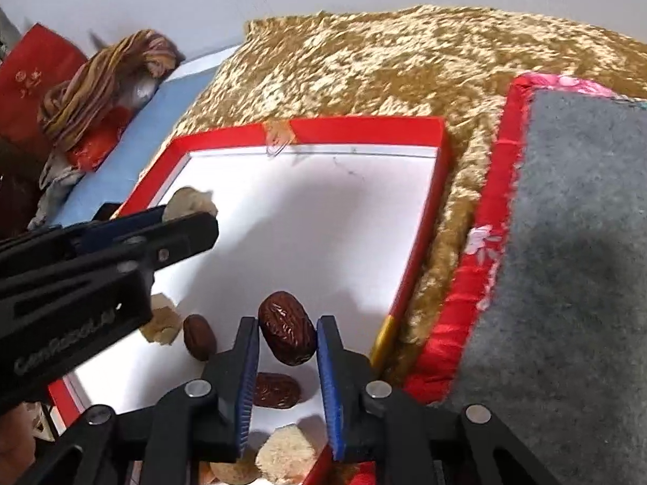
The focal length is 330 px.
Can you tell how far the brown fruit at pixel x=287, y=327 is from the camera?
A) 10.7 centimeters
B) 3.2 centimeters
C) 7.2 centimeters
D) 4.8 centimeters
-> A
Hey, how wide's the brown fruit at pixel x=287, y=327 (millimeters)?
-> 17 millimeters
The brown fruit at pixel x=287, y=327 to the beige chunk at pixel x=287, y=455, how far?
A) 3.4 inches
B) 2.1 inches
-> B
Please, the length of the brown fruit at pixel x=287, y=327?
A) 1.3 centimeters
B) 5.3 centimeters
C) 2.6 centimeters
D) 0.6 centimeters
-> C
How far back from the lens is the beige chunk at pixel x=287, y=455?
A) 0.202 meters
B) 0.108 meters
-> B
